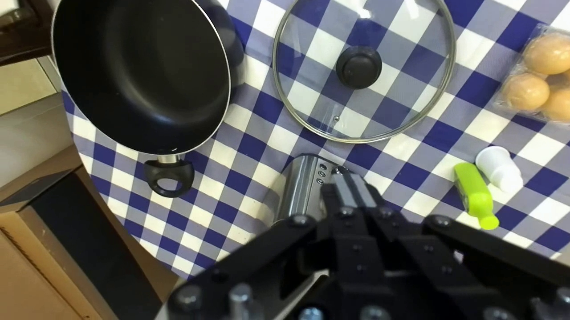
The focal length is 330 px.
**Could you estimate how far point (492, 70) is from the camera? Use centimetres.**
44.4 cm from the camera.

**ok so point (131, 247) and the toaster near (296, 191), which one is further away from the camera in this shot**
It's point (131, 247).

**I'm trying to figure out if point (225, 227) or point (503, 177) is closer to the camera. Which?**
Point (503, 177), it seems.

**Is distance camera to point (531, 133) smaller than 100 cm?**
yes

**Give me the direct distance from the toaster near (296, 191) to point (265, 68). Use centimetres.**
It comes to 19.5 cm.

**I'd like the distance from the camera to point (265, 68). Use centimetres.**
Maybe 50.3 cm.

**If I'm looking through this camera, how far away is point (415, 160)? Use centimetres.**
Estimated at 52.6 cm.

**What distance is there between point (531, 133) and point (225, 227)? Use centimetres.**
55.1 cm

